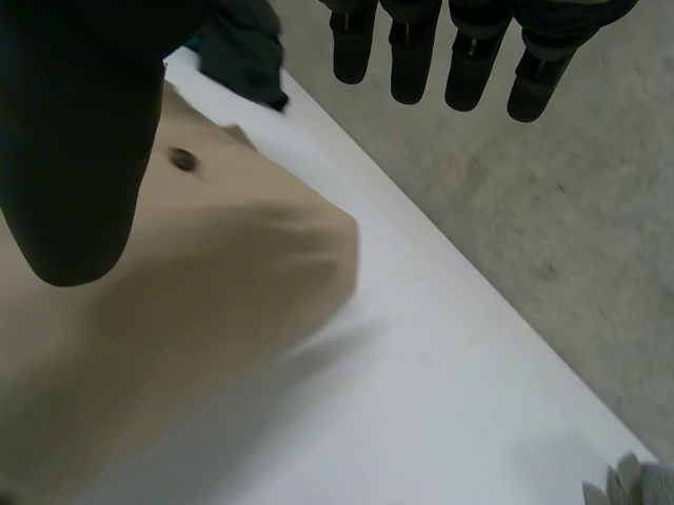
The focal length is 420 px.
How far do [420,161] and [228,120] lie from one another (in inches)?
14.19

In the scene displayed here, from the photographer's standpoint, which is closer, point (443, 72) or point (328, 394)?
point (328, 394)

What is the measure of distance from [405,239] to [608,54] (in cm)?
36.7

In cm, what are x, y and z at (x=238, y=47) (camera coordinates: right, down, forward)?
(-12.2, -25.9, 53.1)

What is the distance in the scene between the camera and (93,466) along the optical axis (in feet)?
0.476

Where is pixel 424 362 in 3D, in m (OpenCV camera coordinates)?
(0.074, 0.092, 0.335)

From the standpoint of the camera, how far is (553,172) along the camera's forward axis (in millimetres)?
588

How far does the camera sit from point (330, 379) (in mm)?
252

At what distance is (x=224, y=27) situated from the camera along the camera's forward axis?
1.715 feet

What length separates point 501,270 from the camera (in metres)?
0.636

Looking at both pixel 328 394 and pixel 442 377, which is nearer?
pixel 328 394

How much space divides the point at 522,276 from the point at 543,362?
5.50 inches

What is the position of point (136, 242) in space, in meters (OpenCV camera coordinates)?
(-0.079, -0.003, 0.166)

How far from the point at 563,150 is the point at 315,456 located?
55.5 centimetres

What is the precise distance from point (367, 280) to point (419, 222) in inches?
11.38

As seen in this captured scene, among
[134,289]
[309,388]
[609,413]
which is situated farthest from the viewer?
[609,413]

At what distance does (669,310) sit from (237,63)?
634 mm

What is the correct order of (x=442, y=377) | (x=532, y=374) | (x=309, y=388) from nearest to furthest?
(x=309, y=388) → (x=442, y=377) → (x=532, y=374)

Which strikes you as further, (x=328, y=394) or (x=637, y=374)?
(x=637, y=374)

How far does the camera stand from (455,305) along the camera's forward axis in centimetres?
47.0

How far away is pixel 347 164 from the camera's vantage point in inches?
24.00

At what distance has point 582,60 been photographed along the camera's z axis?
55.9cm

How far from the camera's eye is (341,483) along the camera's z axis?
204 mm
